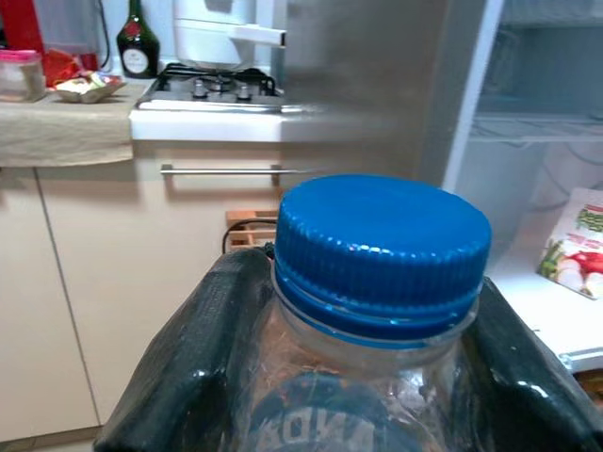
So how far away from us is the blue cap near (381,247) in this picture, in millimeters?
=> About 56 millimeters.
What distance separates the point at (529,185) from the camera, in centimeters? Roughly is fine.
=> About 51 centimeters.
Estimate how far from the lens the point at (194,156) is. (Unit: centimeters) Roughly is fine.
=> About 63 centimeters.
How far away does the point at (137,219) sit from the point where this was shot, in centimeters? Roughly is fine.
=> About 66 centimeters.
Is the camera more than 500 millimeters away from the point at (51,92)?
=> Yes.
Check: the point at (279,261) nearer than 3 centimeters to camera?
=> No.
